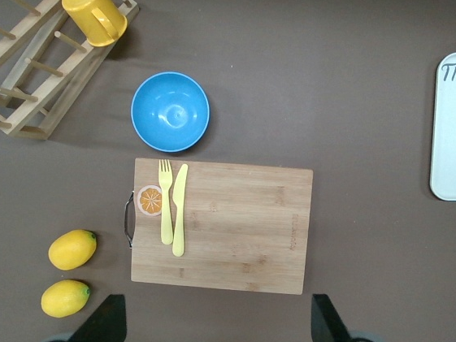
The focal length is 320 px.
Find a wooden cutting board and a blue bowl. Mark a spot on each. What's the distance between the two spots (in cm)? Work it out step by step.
Wooden cutting board: at (246, 211), depth ≈ 58.2 cm
Blue bowl: at (170, 106), depth ≈ 56.5 cm
Offset in the image plane ≈ 23.5 cm
Depth offset = 58.2 - 56.5 = 1.7 cm
Total distance = √(offset in the image plane² + depth offset²) = √(23.5² + 1.7²) = 23.6 cm
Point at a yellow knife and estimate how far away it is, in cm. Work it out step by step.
Location: (177, 248)
Edges: (177, 256), (180, 167)
Size in pixels = √((180 - 177)² + (256 - 167)²) = 89 px
Physical size ≈ 16.6 cm
Distance from the camera = focal length × physical size / size in pixels = 320 × 16.6 / 89 = 59.7 cm
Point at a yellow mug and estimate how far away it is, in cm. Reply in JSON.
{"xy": [87, 3], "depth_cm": 45.3}
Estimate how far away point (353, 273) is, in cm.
59.6
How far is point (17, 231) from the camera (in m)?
0.61
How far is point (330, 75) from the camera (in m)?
0.57
